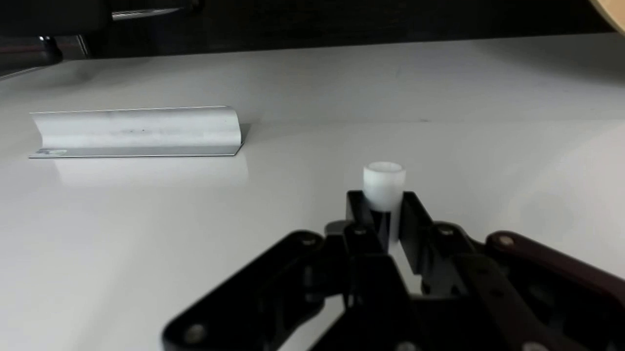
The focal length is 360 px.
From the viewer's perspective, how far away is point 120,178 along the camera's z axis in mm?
442

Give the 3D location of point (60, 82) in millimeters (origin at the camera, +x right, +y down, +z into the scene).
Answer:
(-783, -287, 1100)

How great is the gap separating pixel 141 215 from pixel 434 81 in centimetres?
62.0

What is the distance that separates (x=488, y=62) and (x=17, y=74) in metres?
1.557

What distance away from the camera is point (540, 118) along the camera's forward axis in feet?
1.746

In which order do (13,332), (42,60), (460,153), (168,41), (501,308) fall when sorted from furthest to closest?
(168,41)
(42,60)
(460,153)
(13,332)
(501,308)

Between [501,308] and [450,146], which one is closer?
[501,308]

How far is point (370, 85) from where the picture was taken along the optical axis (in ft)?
2.468

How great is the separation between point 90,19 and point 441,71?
3.017ft

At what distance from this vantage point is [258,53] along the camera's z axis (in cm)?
125.3

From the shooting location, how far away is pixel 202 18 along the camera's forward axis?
4.532ft

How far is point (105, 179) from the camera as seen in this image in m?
0.443

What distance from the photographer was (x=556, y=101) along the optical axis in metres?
0.587

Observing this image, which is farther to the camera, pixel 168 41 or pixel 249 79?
pixel 168 41

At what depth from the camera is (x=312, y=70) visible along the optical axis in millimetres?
938

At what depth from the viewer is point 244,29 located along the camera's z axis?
1367 millimetres

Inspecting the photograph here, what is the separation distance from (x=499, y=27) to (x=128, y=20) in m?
1.427

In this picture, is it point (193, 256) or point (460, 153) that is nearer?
point (193, 256)

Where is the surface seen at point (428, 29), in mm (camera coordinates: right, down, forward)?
(391, -507, 1238)

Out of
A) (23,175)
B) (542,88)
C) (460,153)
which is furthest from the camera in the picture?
(542,88)

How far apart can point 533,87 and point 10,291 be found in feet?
2.591

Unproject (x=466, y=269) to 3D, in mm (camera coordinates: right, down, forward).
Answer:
(41, 26, 98)

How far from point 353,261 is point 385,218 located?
0.209ft
